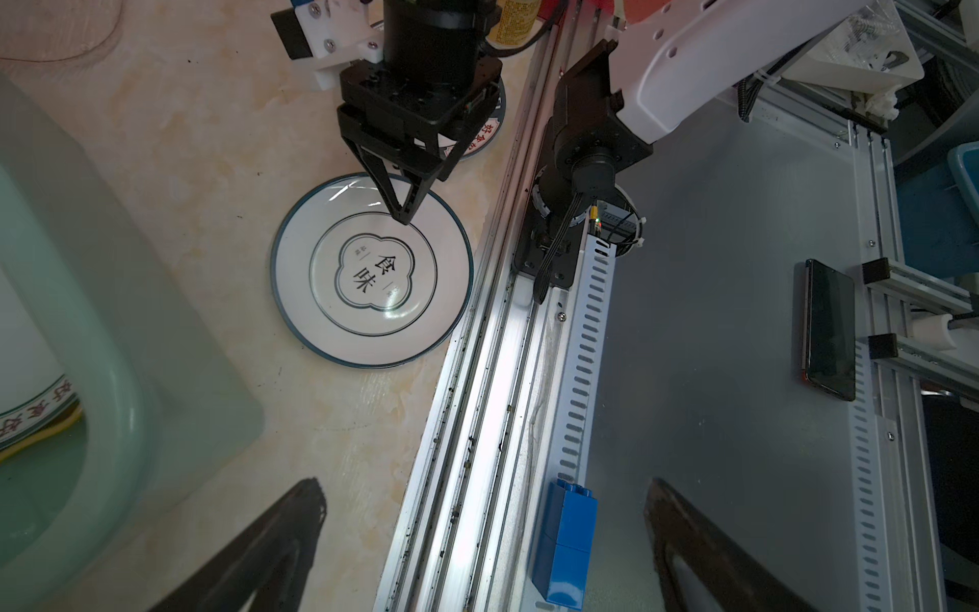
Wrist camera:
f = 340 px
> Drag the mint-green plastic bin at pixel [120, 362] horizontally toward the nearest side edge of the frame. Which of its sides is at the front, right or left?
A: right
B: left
B
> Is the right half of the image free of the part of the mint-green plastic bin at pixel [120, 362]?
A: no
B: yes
B
